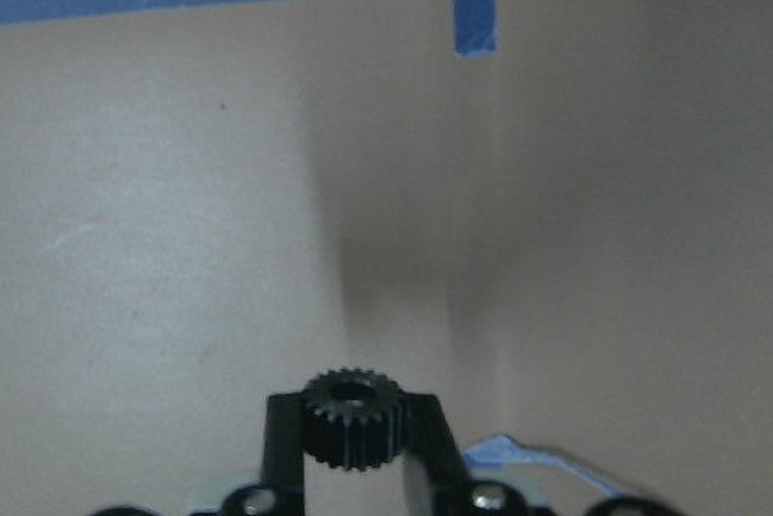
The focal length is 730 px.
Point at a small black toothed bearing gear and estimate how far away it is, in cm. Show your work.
Location: (352, 405)
Opposite edges: (303, 419), (406, 419)
Apparent size = 406 - 303 = 103 px
Real size ≈ 2.1 cm
Distance from the camera = focal length × real size / apparent size = 730 × 2.1 / 103 = 14.9 cm
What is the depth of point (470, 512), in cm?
10.9
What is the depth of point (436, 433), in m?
0.14
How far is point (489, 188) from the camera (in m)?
0.18
